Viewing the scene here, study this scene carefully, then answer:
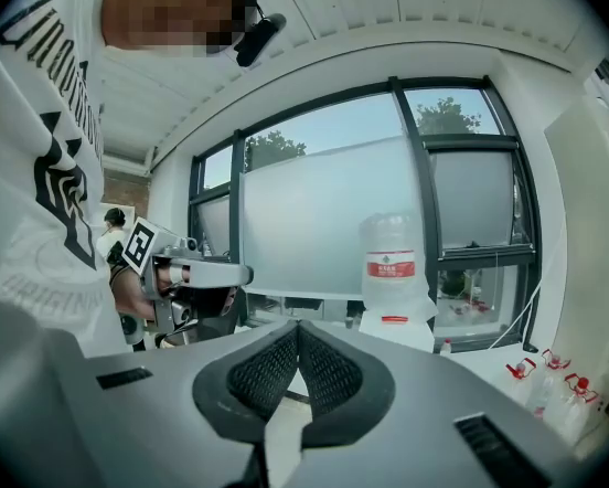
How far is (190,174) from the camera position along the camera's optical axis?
82.69 inches

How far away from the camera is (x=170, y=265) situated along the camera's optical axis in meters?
0.190

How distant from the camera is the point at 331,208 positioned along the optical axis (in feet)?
4.630

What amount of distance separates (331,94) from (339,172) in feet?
2.905

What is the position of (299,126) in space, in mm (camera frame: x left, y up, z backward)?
(44, 1243, -1530)

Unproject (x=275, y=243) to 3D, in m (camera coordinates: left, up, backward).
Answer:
(0.295, 0.005, -1.658)

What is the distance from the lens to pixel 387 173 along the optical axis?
3.953 feet

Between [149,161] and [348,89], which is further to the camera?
[149,161]

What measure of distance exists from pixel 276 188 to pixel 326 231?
2.328 ft

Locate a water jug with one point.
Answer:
[395, 267]

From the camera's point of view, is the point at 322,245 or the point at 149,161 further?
the point at 149,161

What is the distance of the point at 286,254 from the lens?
160.3 centimetres

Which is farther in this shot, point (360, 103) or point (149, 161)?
point (149, 161)

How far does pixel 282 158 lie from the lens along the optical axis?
1.623 meters

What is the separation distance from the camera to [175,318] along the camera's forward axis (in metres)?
0.194

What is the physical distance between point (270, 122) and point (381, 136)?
122.1cm

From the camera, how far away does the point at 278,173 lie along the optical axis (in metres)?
1.651

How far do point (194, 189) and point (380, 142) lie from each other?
98.65 inches
